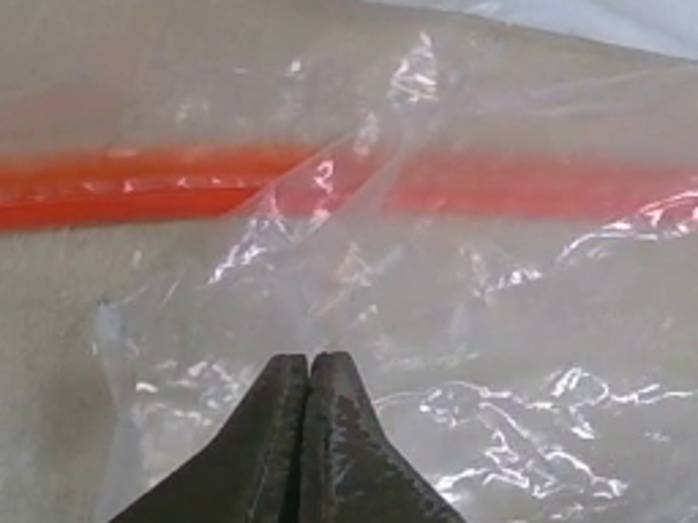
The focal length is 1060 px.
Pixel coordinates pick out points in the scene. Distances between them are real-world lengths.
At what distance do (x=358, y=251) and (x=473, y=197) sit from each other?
0.089 ft

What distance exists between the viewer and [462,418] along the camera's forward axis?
8.74 inches

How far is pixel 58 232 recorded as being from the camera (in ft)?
0.560

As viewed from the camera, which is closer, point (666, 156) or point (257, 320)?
point (257, 320)

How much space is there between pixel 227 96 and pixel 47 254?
0.129 feet

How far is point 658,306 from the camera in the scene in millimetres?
242

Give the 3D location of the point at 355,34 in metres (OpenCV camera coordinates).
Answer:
(0.001, -0.040, 0.187)

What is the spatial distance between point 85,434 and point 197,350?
2.3 cm

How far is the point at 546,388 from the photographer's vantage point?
0.231 meters

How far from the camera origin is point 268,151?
7.23 inches

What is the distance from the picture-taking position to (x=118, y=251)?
0.176 m

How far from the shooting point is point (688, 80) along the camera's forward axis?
9.01 inches

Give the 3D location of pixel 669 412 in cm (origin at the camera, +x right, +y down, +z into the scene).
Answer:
(7.5, 3.5, 24.9)

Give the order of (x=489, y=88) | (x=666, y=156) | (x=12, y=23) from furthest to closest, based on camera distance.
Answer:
1. (x=666, y=156)
2. (x=489, y=88)
3. (x=12, y=23)

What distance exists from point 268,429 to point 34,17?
8.3 cm

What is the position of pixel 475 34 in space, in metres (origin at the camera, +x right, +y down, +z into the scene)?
(0.024, -0.043, 0.198)

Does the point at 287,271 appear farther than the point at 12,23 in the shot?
Yes

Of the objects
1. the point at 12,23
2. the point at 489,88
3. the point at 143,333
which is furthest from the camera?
the point at 489,88

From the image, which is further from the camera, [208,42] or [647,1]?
[647,1]

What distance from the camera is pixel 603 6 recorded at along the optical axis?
0.210 m

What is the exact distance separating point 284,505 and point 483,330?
0.435 ft

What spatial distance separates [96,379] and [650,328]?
0.419 feet

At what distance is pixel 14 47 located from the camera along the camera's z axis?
0.527ft
